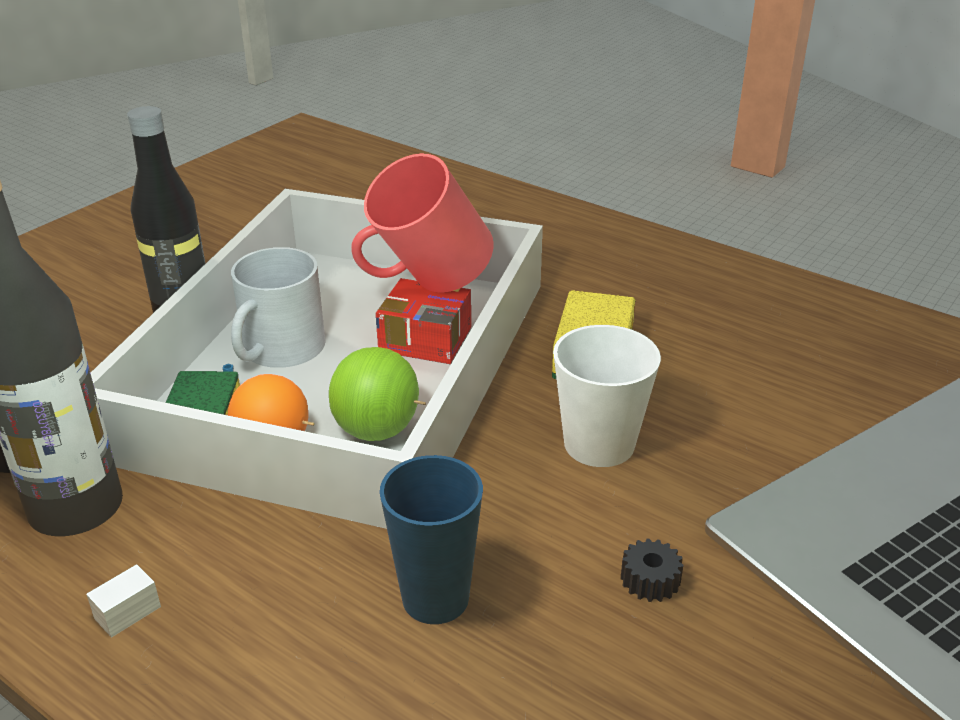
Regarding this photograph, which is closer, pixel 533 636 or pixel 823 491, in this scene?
pixel 533 636

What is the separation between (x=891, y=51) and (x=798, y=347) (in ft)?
9.195

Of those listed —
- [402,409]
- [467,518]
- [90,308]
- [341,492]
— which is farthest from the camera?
[90,308]

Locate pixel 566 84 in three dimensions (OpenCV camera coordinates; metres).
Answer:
(0.309, -0.983, 3.695)

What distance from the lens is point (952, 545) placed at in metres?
0.798

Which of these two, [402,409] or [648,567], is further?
[402,409]

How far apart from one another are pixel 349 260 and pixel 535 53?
3001 mm

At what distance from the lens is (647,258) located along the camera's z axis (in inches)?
46.79

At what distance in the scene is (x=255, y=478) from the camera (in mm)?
847

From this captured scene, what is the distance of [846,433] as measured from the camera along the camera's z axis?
3.049ft

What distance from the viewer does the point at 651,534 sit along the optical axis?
32.54 inches

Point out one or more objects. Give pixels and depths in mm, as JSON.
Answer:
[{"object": "block", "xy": [124, 600], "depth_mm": 737}, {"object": "mug", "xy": [277, 312], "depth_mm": 973}]

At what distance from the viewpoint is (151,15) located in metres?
3.765

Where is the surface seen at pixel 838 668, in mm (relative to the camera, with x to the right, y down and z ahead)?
(249, 214, 720)

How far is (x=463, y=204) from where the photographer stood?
973 mm

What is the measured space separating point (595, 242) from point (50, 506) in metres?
0.675

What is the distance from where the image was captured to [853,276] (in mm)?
2596

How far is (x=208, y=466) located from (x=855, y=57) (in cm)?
331.8
